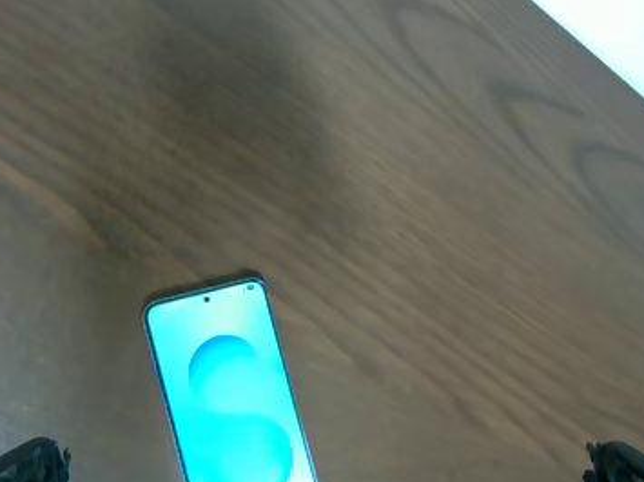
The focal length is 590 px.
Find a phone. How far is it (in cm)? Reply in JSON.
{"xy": [236, 426], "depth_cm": 31.6}
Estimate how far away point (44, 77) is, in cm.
30.6
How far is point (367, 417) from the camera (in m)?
0.362
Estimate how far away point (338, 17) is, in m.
0.400
